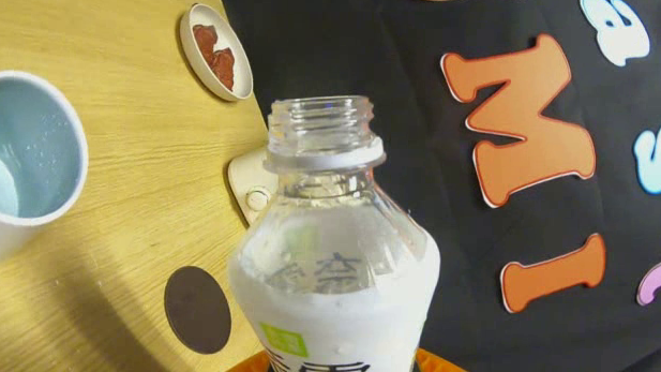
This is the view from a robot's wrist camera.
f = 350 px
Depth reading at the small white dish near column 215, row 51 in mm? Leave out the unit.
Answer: 606
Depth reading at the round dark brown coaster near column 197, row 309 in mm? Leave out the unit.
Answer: 340
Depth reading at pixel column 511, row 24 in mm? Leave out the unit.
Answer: 636
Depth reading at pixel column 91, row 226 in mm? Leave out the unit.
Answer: 260
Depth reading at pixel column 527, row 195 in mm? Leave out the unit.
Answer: 654
